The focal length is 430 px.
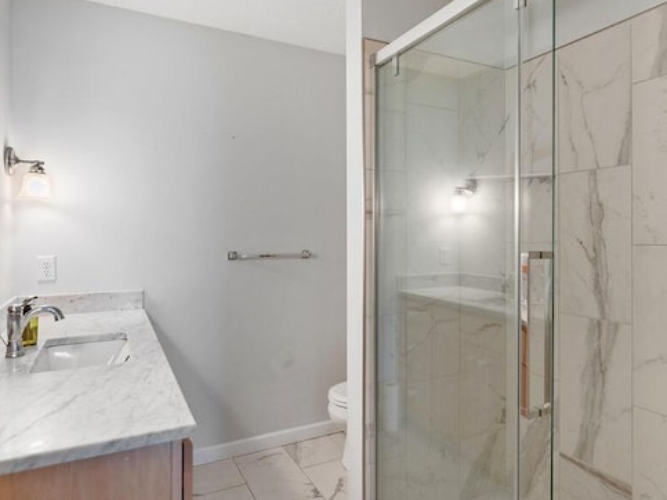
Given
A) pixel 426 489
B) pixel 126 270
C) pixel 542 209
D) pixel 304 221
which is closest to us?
pixel 542 209

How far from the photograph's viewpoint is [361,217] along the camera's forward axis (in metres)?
1.82

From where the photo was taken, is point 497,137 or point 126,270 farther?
point 126,270

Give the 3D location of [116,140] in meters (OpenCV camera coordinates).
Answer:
(-1.12, -0.57, 2.26)

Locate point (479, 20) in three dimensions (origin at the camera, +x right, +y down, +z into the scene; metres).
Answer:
(0.46, -0.72, 1.38)

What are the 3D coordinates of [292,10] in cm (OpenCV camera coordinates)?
(-22, -125, 230)

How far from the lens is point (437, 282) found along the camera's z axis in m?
1.60

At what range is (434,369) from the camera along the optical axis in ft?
5.43

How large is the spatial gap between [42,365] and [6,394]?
1.74 ft

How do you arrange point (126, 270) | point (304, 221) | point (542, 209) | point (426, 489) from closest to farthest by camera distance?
point (542, 209)
point (426, 489)
point (126, 270)
point (304, 221)

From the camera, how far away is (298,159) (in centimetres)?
270

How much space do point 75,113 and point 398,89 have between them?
5.27 feet

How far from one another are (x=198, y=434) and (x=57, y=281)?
110cm

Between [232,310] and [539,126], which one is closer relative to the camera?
[539,126]

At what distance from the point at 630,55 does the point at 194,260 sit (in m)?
2.17

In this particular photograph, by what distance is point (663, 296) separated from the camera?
1462 mm

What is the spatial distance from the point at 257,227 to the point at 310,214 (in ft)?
1.14

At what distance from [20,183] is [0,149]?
29cm

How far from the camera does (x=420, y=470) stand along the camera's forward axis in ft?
5.43

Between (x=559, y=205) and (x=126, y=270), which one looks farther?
(x=126, y=270)

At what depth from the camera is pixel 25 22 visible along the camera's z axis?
209 cm

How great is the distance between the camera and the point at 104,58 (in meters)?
2.24

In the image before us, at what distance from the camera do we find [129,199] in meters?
2.29
